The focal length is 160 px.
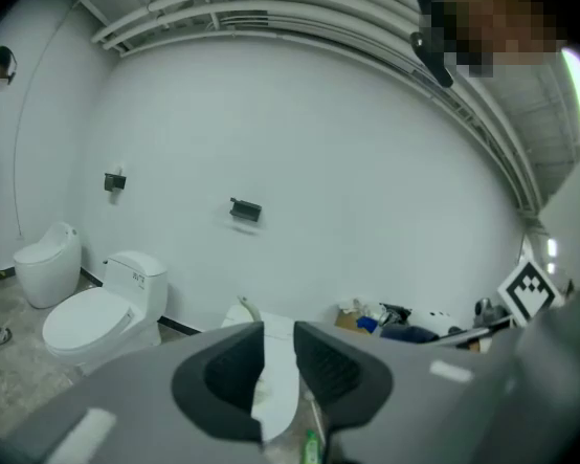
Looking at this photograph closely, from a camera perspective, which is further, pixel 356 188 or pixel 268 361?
pixel 356 188

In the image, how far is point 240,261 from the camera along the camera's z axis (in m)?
0.96

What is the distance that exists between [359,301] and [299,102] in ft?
4.56

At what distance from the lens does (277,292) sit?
39.02 inches

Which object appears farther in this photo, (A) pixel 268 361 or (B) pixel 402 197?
(B) pixel 402 197

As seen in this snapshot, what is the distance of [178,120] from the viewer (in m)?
0.86

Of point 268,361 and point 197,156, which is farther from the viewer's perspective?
point 197,156

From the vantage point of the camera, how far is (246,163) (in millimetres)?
915

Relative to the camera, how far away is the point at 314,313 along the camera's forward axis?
1020 millimetres

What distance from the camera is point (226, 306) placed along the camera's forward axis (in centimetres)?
98.1

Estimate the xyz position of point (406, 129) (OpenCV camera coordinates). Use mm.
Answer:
(875, -773, 938)

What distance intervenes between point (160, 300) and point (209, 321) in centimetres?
41.8

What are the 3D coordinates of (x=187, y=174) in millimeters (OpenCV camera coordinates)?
(-664, -393, 897)

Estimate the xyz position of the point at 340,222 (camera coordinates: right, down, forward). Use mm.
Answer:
(316, -61, 970)

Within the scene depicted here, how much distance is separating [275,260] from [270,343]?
480 mm

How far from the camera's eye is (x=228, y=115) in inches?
34.61

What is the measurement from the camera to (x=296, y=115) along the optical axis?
2.963ft

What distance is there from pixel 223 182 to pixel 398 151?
47.29 inches

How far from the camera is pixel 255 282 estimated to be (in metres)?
0.98

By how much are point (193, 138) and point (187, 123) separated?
14.8 cm

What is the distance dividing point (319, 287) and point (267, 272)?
360 mm
